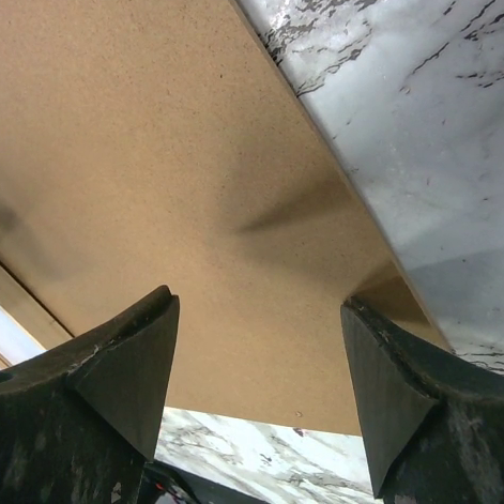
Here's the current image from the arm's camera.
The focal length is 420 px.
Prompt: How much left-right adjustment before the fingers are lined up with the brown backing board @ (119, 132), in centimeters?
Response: left: 5.3

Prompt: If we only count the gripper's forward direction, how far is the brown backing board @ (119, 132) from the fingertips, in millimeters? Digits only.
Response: 54

